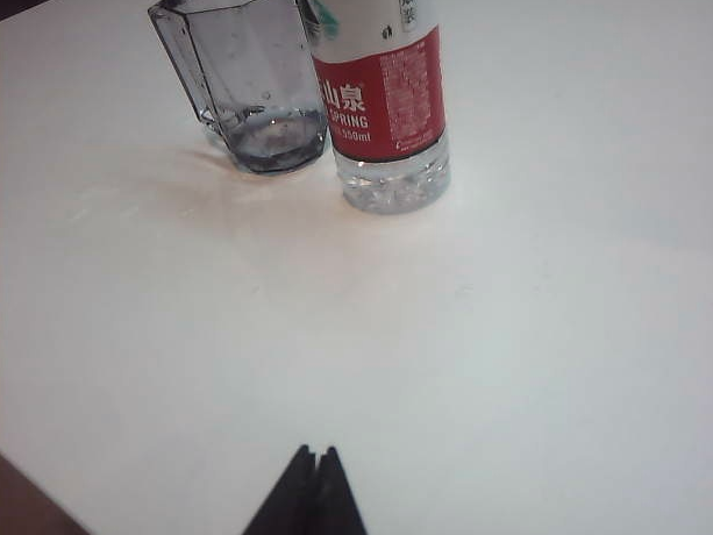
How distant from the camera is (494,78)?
387mm

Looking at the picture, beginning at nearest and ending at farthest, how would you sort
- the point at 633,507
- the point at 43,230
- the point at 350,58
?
the point at 633,507 → the point at 350,58 → the point at 43,230

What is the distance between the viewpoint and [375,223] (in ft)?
0.947

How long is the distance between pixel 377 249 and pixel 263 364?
0.275 feet

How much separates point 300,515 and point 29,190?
15.31 inches

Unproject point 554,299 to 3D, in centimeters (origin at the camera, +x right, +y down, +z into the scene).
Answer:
(8.6, 1.4, 22.9)

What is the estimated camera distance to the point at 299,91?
31.6 cm

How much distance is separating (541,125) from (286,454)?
25.1cm

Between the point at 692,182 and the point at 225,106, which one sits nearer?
the point at 692,182

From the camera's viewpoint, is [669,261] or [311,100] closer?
[669,261]

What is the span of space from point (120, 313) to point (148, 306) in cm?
1.4

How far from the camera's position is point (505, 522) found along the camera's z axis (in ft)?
0.550

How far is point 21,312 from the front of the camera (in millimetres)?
286

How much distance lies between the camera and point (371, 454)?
0.192 meters

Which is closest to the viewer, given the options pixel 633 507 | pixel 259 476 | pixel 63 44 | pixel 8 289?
pixel 633 507

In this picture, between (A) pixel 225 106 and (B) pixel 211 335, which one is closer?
(B) pixel 211 335

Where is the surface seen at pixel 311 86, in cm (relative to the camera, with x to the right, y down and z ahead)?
(-2.7, -11.0, 32.1)

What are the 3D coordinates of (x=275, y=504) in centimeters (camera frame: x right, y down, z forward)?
(-1.3, 3.7, 8.3)

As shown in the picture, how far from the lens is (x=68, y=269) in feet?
1.008

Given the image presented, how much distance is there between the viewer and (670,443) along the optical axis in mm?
176

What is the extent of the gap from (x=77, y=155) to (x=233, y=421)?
29.7cm

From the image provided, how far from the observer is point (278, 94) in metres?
0.308

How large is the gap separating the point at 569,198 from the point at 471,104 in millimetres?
123
